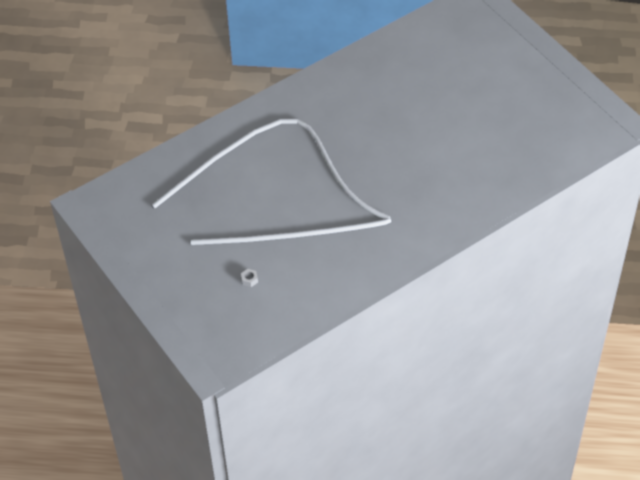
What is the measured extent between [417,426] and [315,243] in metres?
0.209

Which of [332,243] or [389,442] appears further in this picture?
[389,442]

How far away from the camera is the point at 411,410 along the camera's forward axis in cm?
108.7

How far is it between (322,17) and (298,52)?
0.347 feet

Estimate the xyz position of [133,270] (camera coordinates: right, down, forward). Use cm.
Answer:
(-11.9, 1.9, 96.1)

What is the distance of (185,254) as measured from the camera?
968mm

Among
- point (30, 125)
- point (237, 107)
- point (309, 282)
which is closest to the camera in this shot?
point (309, 282)

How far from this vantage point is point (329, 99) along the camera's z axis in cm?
104.6

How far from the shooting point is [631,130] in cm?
102.2

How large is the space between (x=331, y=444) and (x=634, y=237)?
1.663 metres

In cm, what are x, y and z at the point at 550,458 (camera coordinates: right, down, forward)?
(20.5, 19.4, 133.9)

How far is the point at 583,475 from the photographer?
61.53 inches

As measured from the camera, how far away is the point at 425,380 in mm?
1066

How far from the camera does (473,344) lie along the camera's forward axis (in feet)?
3.522

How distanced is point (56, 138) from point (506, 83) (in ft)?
6.006

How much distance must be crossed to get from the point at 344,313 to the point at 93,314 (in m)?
0.212

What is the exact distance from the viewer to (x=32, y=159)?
108.06 inches

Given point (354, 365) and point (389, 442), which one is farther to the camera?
point (389, 442)

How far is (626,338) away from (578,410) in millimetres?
384

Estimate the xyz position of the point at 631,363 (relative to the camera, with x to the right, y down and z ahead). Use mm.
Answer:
(339, 134, 1643)

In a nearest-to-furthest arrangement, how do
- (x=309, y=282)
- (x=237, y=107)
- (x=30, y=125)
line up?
(x=309, y=282)
(x=237, y=107)
(x=30, y=125)

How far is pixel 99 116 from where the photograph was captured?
280.4 cm
